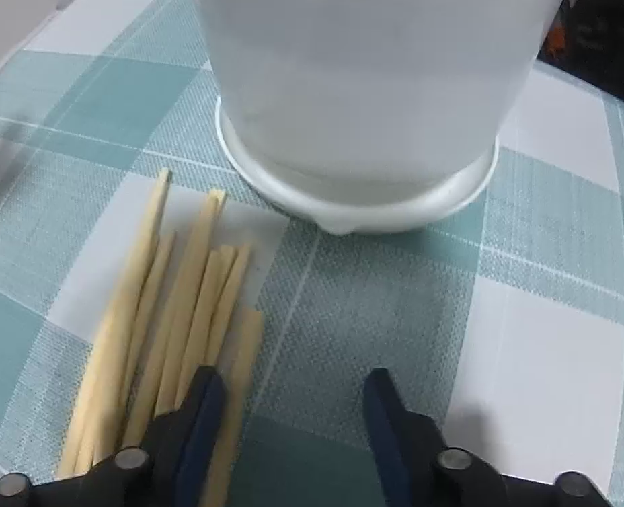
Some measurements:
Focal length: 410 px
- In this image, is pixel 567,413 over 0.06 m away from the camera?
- yes
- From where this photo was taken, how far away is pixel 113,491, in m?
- 0.066 m
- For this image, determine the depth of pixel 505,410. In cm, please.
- 13.5 cm
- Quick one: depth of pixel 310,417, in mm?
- 131 mm
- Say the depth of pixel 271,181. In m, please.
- 0.145 m
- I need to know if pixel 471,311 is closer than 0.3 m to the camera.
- yes
